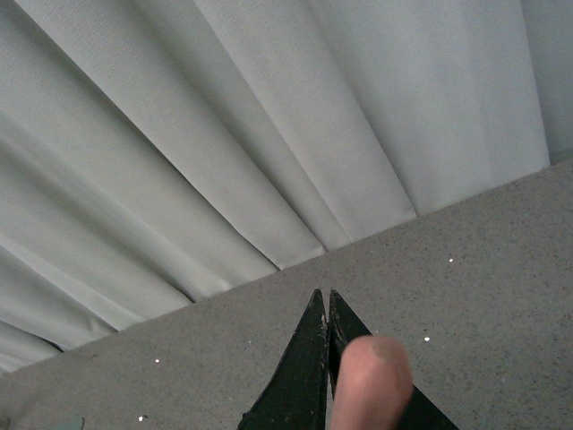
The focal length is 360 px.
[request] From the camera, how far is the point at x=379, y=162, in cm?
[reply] 42.5 cm
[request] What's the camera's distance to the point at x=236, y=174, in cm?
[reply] 42.3 cm
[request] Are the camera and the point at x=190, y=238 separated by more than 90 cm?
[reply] no
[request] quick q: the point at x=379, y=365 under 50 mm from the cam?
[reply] no
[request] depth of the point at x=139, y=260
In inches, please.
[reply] 22.9 in
